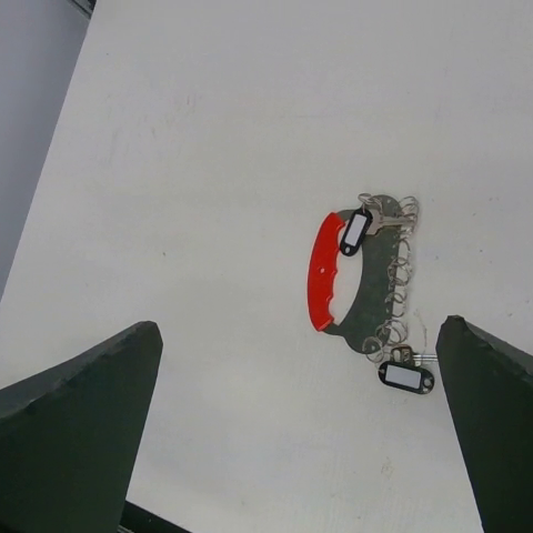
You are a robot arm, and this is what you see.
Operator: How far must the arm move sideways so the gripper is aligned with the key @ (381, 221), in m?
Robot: 0.076m right
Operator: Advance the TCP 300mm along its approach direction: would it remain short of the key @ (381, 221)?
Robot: No
